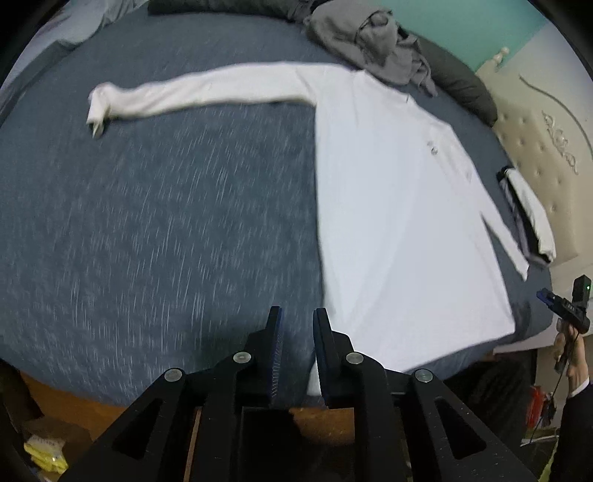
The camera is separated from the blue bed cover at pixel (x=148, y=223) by 20 cm.
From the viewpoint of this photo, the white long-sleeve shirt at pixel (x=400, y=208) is 32 cm away.
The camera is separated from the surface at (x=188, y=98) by 25 cm.
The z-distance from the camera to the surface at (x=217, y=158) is 25 cm.
